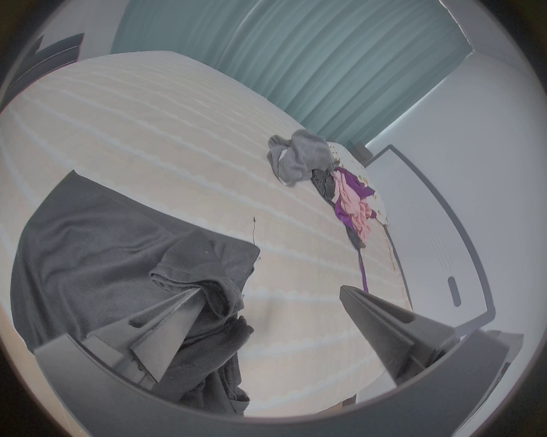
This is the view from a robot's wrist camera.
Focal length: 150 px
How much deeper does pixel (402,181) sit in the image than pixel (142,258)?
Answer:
roughly 735 millimeters
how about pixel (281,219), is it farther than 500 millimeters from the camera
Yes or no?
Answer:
no
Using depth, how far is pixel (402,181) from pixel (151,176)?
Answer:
roughly 1326 millimeters
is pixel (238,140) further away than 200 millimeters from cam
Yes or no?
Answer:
yes
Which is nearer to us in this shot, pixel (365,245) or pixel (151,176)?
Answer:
pixel (151,176)
